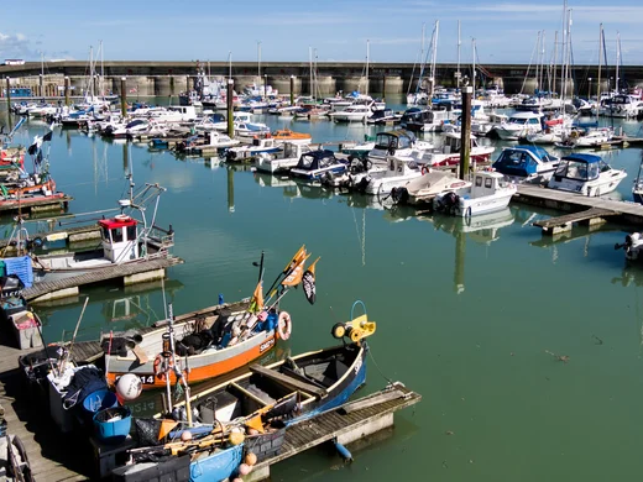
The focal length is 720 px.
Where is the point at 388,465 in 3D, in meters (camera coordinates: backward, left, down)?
(-10.49, -0.98, 3.28)

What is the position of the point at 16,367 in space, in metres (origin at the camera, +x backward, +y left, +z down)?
(-12.38, 5.31, 2.21)

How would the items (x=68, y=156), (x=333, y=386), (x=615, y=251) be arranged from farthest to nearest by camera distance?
(x=68, y=156) > (x=615, y=251) > (x=333, y=386)

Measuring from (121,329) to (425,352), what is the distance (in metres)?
6.85

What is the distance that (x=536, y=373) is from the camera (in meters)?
13.6

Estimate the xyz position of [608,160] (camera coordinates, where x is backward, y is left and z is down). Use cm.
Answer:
(-4173, -1660, -468)

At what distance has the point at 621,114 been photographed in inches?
2694

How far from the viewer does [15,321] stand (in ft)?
43.4

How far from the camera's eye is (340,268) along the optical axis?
2003 centimetres

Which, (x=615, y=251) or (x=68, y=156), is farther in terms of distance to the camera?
(x=68, y=156)

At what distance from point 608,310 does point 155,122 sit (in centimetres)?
4096

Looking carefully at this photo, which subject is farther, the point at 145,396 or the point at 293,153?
the point at 293,153

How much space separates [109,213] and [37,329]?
44.4 feet

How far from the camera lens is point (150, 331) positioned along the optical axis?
13.5m

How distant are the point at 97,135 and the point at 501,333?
44835 millimetres

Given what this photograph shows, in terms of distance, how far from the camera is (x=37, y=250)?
69.4 feet

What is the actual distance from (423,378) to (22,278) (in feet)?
31.1

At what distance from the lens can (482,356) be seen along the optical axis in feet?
47.0

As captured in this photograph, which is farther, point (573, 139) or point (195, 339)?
point (573, 139)

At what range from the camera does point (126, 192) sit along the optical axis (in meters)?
30.9

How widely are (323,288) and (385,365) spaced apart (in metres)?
4.70

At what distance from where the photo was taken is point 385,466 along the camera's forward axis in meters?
10.5

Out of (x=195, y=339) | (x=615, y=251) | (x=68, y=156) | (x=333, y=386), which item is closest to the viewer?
(x=333, y=386)
